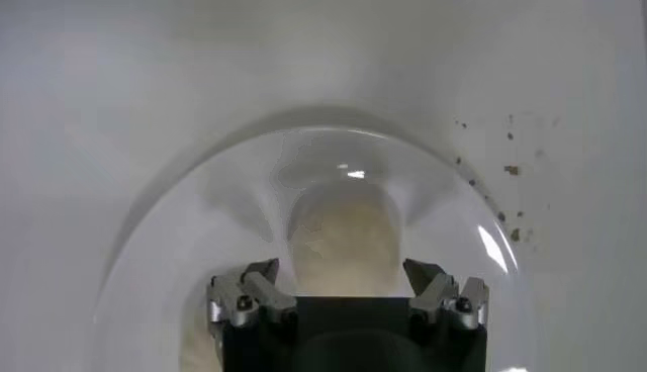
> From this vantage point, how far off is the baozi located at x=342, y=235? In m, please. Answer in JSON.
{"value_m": 0.25}
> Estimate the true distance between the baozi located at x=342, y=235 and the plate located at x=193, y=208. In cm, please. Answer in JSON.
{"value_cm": 11}
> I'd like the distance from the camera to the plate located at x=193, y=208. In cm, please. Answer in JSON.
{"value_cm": 23}
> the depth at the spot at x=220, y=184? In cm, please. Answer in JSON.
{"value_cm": 23}
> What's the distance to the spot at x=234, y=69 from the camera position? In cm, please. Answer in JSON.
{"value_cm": 25}
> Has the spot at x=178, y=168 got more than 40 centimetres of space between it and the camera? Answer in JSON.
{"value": false}
